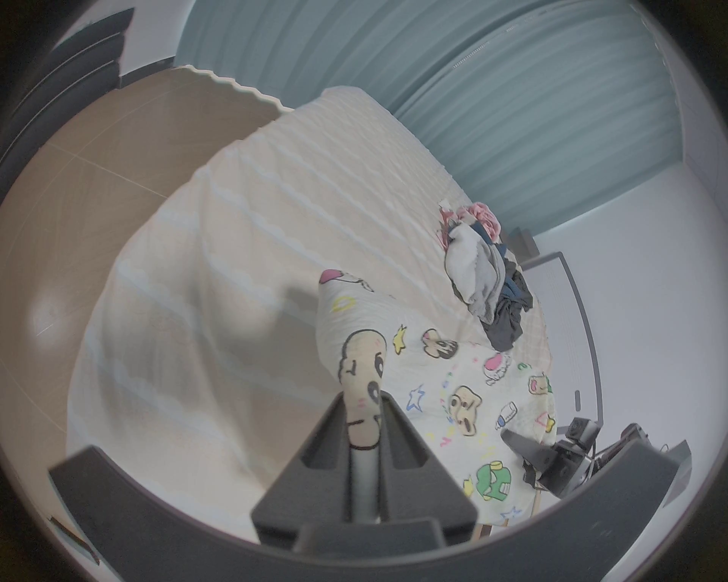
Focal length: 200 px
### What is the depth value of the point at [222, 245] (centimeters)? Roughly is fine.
18

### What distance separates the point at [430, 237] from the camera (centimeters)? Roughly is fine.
48

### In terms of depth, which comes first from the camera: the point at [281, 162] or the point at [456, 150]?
point at [281, 162]

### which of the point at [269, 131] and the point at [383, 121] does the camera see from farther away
point at [383, 121]

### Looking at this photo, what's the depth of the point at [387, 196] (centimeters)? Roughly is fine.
42

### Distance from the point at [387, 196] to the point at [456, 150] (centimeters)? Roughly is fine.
117

